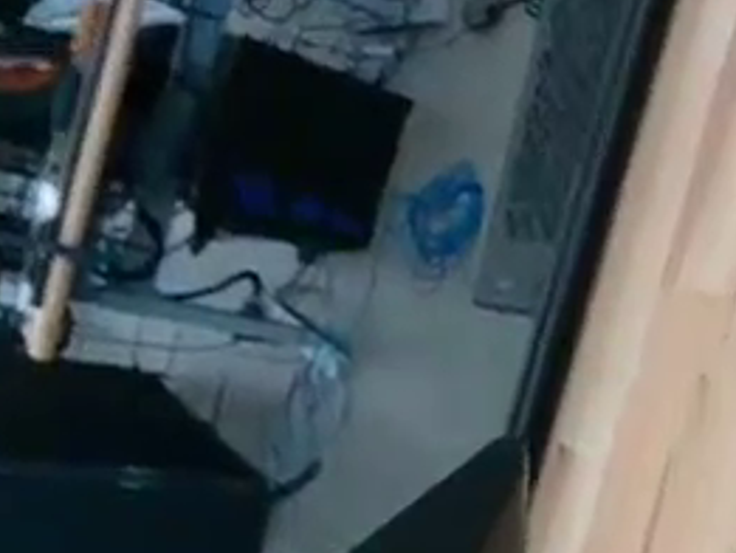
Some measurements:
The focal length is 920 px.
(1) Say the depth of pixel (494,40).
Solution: 2.30 m
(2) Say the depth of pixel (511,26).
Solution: 2.24 m
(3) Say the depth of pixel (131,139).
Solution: 2.58 m
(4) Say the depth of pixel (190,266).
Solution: 3.27 m
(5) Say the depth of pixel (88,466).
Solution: 2.64 m
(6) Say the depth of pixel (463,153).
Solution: 2.33 m
